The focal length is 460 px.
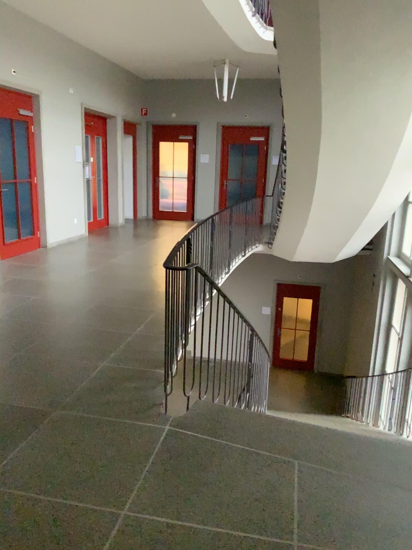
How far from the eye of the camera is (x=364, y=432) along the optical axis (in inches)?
104

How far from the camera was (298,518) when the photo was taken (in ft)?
6.37

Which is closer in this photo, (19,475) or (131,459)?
(19,475)

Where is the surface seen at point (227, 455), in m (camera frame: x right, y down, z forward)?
(0.11, 0.96, 2.35)

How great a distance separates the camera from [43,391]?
2924 millimetres

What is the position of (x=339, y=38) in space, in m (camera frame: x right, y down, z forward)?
(1.00, -1.72, 3.41)

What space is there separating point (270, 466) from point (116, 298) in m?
2.98

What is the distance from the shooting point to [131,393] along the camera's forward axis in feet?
9.64

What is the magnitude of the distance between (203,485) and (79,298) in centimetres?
310

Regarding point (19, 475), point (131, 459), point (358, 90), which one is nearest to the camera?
point (19, 475)

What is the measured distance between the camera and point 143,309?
4.56 m

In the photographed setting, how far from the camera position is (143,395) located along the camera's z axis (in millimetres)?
2924

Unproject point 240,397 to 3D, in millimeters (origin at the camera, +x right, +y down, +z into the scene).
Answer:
(307, 1120, 3979)

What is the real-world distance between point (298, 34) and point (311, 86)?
524mm

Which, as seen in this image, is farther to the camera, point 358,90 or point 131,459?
point 358,90

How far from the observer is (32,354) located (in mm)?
3465

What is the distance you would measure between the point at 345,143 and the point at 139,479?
3.71 metres

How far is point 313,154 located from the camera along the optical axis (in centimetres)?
464

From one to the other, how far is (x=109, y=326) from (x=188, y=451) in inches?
75.7

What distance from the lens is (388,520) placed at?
6.40 feet

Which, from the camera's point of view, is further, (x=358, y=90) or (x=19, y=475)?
(x=358, y=90)

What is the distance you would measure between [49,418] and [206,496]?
3.50ft

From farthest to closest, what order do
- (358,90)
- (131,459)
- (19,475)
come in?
1. (358,90)
2. (131,459)
3. (19,475)
